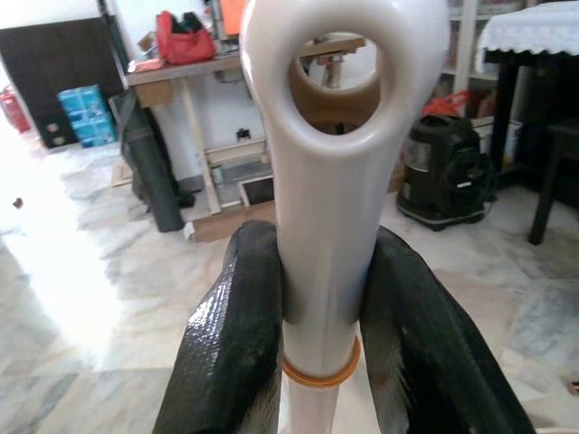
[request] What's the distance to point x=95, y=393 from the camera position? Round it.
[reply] 98 cm.
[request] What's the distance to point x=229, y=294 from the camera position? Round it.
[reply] 7 cm.
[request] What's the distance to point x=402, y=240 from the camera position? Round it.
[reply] 9 cm.
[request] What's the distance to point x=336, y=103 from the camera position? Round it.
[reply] 7 cm.
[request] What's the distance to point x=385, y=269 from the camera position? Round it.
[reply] 8 cm.
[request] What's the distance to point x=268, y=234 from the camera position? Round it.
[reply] 8 cm.
